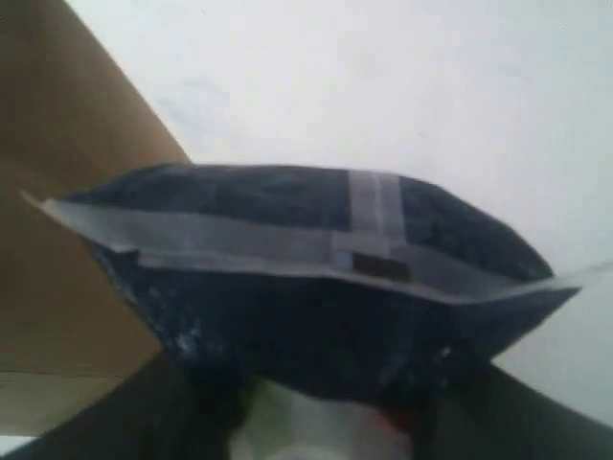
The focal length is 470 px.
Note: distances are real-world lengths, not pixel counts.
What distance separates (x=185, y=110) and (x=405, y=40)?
250 millimetres

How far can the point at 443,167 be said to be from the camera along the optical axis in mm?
442

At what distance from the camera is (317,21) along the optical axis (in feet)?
1.786

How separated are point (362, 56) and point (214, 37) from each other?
0.174 meters

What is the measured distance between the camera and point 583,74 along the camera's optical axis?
0.472 meters

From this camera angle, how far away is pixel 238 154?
0.472 meters

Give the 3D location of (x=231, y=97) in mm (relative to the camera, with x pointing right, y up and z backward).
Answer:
(-79, 120, -507)

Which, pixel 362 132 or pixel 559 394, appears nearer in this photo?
pixel 559 394

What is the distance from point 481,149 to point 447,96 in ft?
0.229

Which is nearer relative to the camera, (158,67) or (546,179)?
(546,179)

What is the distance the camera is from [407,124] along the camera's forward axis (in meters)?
0.468

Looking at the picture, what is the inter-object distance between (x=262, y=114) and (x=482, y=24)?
257 mm

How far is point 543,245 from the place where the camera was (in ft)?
1.304

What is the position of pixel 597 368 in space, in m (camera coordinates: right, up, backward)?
(0.215, -0.118, -0.351)

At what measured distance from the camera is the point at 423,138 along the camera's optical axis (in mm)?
458

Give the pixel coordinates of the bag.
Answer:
[172,230]

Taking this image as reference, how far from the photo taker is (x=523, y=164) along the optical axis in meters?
0.434
